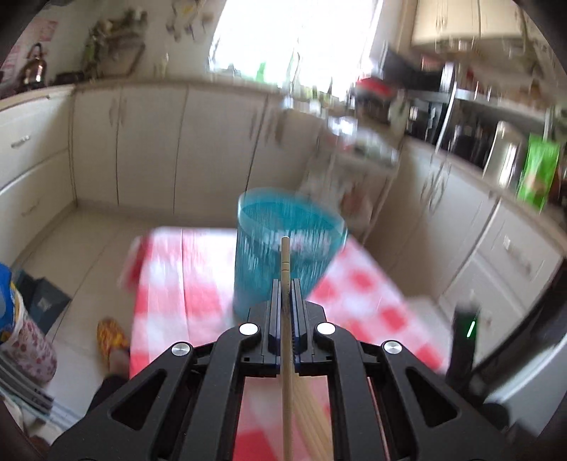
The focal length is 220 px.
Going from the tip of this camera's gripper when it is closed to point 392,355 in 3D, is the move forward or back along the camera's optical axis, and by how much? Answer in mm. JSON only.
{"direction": "back", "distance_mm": 69}

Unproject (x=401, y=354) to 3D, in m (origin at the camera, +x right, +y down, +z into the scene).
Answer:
(0.043, 0.045, 0.061)

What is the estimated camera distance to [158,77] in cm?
70.0

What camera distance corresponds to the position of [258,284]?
248 mm

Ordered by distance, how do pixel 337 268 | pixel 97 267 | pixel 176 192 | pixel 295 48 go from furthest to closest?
pixel 295 48
pixel 176 192
pixel 97 267
pixel 337 268

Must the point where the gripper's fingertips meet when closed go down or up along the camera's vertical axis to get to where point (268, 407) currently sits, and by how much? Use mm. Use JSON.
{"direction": "down", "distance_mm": 172}

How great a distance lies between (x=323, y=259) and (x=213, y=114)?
0.91 m

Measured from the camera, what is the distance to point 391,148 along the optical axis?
104.4 cm

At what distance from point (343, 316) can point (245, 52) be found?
166.1 cm

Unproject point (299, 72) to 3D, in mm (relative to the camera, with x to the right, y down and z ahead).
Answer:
(124, -1154, 1287)

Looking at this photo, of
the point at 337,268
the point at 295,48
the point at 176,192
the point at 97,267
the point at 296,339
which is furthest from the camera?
the point at 295,48

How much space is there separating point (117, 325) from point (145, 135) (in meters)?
0.85

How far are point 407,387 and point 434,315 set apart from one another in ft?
2.77

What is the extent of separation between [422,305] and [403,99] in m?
1.13

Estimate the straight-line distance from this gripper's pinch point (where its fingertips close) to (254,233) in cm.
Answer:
10.6

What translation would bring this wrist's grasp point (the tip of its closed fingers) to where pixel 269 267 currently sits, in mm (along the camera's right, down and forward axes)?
(-13, 5, 98)

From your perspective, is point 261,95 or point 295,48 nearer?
point 261,95

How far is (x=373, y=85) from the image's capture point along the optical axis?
1033 mm

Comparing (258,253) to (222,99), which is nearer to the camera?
(258,253)

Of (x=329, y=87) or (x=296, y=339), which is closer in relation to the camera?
(x=296, y=339)

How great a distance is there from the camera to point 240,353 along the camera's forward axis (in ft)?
0.22

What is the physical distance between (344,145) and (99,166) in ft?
4.12

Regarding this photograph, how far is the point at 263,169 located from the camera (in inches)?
40.72

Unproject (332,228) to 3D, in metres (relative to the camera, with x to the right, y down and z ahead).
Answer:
(0.068, -0.002, 0.289)

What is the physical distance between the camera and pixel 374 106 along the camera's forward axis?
109.0 cm

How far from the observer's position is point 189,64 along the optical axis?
106.7 centimetres

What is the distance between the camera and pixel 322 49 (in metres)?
1.21
